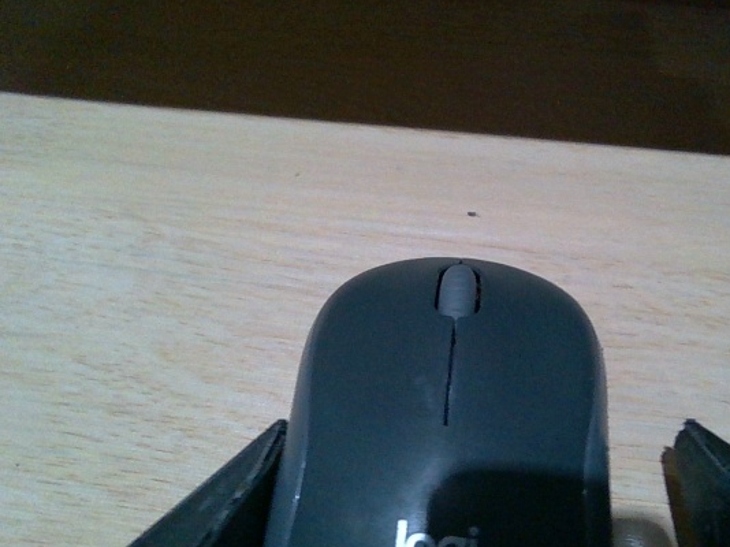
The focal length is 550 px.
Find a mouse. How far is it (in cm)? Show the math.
Pixel: (453, 439)
Edge pixels: (286, 449), (607, 449)
Span in pixels = 607 − 286 = 321 px
Actual span ≈ 5.1 cm
Depth = focal length × actual span / span in pixels = 550 × 5.1 / 321 = 8.7 cm
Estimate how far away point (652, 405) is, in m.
0.119
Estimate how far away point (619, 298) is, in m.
0.132
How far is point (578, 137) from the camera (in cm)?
15.9
